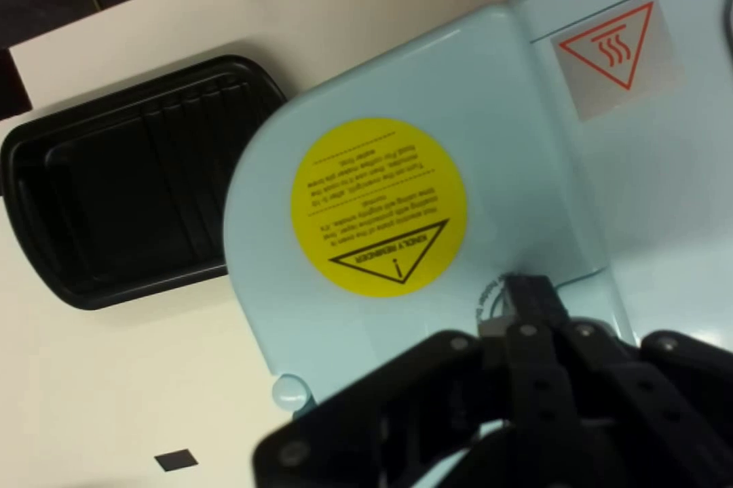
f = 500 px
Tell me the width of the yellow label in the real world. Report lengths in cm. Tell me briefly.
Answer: It measures about 6.4 cm.
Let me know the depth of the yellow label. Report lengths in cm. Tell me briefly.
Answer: Approximately 17.7 cm.
